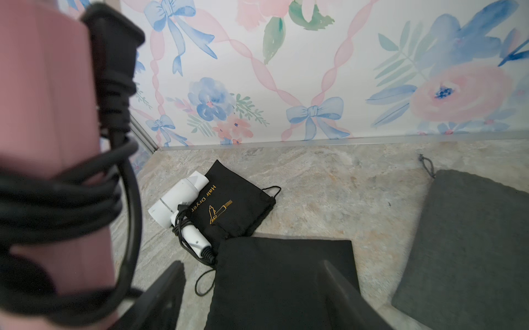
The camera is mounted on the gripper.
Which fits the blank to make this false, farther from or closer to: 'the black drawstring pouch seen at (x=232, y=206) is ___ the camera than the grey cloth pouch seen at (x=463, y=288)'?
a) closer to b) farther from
a
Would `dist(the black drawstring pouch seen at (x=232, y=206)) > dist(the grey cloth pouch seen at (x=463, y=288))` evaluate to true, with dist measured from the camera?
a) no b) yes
b
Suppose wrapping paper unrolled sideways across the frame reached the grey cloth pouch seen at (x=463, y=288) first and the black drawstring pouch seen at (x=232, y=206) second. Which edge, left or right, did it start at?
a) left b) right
b
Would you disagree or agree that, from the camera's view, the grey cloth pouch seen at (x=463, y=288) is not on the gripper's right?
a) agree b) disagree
b
